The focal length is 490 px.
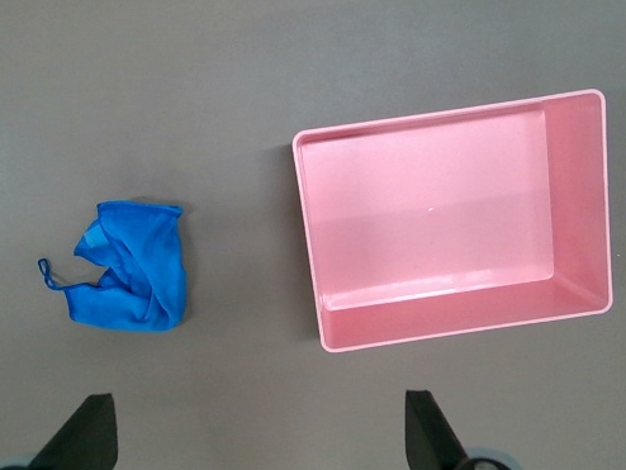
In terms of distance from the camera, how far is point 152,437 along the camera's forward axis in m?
0.665

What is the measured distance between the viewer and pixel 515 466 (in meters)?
0.696

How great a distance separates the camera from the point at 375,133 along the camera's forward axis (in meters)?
0.593

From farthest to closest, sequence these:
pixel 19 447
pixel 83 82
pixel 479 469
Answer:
pixel 19 447
pixel 83 82
pixel 479 469

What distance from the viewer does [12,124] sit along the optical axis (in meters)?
0.574

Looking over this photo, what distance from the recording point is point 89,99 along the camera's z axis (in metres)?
0.573

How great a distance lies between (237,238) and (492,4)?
41.4cm

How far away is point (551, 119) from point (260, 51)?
14.02 inches

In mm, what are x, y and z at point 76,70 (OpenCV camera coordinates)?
(-282, -196, 565)

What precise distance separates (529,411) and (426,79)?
464 mm

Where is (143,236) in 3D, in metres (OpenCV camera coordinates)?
(-0.201, 0.001, 0.575)

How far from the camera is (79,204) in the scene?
0.599 meters

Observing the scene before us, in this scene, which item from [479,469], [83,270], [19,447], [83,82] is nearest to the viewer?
[479,469]

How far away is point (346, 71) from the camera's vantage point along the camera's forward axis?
22.85 inches

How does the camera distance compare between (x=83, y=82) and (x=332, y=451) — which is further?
(x=332, y=451)

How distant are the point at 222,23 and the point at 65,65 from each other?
19.4cm

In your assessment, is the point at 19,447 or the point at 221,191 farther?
the point at 19,447

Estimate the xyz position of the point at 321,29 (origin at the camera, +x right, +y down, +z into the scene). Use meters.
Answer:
(0.009, -0.241, 0.570)

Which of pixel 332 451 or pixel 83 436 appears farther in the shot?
pixel 332 451

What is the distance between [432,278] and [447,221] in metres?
0.075

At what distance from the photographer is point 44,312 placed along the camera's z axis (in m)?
0.624

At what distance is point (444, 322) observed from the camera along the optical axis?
57.0 cm

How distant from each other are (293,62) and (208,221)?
0.717 feet
